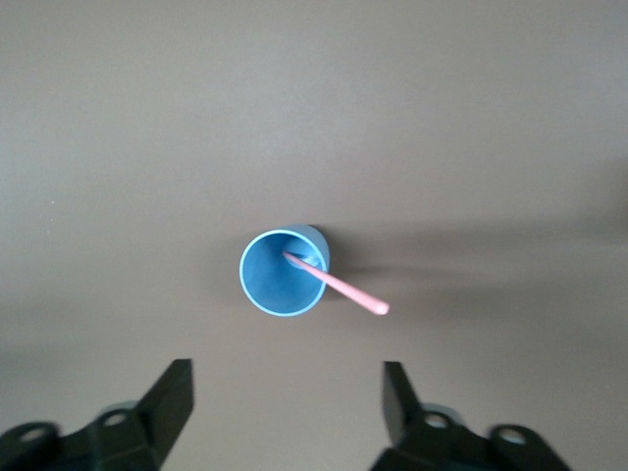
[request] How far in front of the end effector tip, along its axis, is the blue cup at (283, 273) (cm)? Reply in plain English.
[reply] To be level with the blue cup at (283, 273), the gripper must still advance 25.4 cm.
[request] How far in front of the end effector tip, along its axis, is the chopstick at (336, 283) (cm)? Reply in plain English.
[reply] To be level with the chopstick at (336, 283), the gripper must still advance 9.6 cm.
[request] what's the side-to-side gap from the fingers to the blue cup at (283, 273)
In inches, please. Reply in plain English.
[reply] The horizontal offset in the image from the tool tip to the blue cup at (283, 273) is 0.9 in to the left.
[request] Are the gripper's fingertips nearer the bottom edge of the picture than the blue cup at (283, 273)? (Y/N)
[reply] Y.
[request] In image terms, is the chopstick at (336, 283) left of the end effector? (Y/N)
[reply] N.
